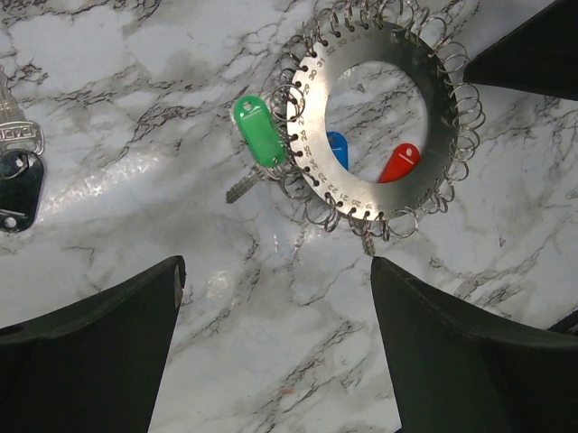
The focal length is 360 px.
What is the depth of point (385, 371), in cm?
29.1
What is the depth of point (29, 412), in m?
0.065
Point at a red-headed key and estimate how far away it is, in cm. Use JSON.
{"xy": [399, 164], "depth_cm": 26.5}
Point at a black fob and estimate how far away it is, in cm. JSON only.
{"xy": [16, 196], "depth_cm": 19.9}
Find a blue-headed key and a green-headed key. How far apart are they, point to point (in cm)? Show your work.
Blue-headed key: at (339, 149), depth ≈ 24.6 cm
Green-headed key: at (259, 133), depth ≈ 23.2 cm
Gap across the image ≈ 5.5 cm
Depth gap = 24.6 - 23.2 = 1.4 cm
Distance = sqrt(gap across the image^2 + depth gap^2) = sqrt(5.5^2 + 1.4^2) = 5.7 cm
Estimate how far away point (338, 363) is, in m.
0.278
